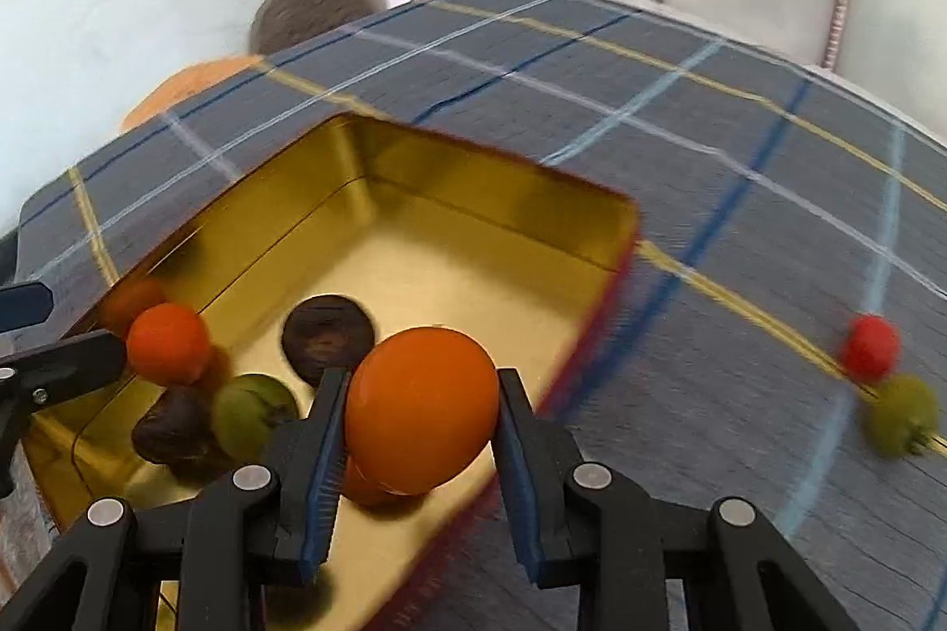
- Compared with the right side of the image, does the left side show less or more of the green tomato at x=249, y=405?
- more
- To give the green tomato at x=249, y=405 more sideways clearance from the orange fruit at x=424, y=394, which way should the green tomato at x=249, y=405 be slid in the image, right or left?
- left
- Switching sharp focus from the orange fruit at x=424, y=394 to the green tomato at x=249, y=405, should the focus distance move farther or nearer?
- farther
